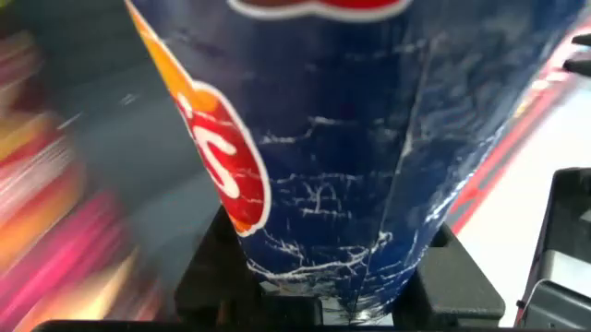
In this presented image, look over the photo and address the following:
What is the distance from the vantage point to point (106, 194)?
0.258 m

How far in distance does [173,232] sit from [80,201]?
8.4cm

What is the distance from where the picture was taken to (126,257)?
22.5 centimetres

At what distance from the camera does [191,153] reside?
304mm

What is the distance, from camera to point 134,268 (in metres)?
0.223

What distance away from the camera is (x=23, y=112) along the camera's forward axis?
0.924 ft

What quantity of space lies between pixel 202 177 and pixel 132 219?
0.068 m

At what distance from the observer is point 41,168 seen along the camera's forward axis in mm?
264

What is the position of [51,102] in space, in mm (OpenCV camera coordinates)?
(-241, -69, 297)

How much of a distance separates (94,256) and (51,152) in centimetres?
12.5

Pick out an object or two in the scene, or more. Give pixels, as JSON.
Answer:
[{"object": "can", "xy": [342, 166]}]

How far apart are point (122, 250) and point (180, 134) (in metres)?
0.138

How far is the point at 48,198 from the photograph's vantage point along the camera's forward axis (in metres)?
0.247

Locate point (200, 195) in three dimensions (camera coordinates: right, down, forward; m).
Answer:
(-0.083, 0.020, 0.268)

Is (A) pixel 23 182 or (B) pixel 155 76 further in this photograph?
(B) pixel 155 76

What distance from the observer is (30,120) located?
285mm

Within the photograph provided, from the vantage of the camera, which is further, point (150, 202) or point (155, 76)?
point (155, 76)
